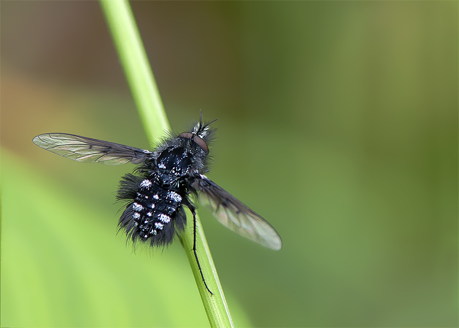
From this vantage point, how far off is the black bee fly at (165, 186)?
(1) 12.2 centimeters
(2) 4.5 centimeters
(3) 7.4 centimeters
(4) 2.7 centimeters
(4) 2.7 centimeters
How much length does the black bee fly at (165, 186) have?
1.4 centimeters
